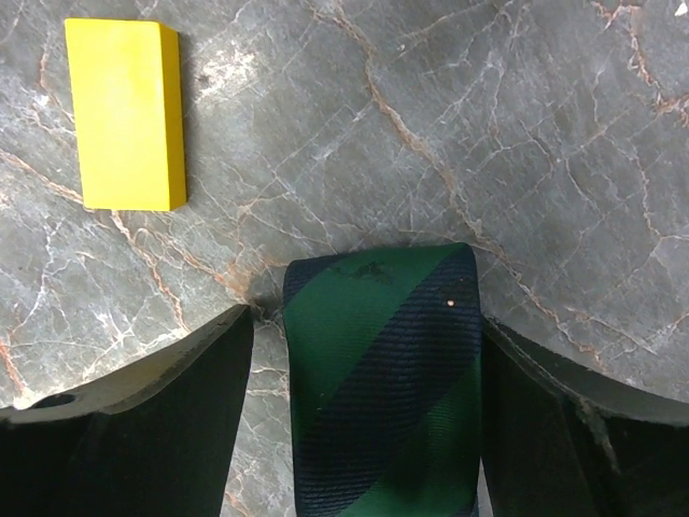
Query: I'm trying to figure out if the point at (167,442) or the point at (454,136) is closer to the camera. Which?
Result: point at (167,442)
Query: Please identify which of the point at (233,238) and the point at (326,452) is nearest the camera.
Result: point at (326,452)
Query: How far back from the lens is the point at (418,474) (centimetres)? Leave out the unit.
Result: 11.4
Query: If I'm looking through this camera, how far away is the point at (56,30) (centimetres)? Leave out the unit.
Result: 13.5
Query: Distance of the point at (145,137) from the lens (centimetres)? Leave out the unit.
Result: 12.9
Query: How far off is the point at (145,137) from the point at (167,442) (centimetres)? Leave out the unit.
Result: 8.4
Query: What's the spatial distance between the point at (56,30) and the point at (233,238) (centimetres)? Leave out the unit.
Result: 7.7
